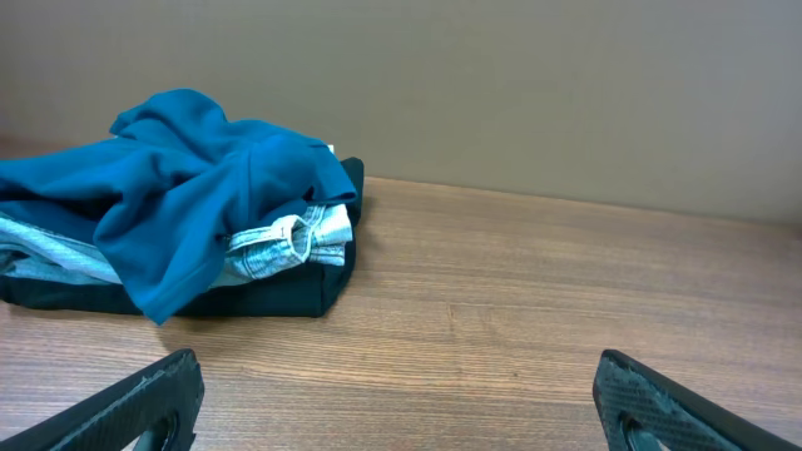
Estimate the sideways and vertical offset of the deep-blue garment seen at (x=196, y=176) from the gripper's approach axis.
Aligning the claw with the deep-blue garment seen at (x=196, y=176) in the gripper frame takes 16.0 cm left and 3.1 cm down.
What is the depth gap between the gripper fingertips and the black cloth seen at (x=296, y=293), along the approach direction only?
Approximately 20.7 cm.
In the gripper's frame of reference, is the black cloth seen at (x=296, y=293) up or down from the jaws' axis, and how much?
The TCP, moving up or down in the gripper frame to center on the black cloth seen at (x=296, y=293), needs to go 12.6 cm down.
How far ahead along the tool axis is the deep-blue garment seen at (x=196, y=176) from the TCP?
22.9 cm along the approach axis.
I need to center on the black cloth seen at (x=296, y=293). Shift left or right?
Confirmed: left.
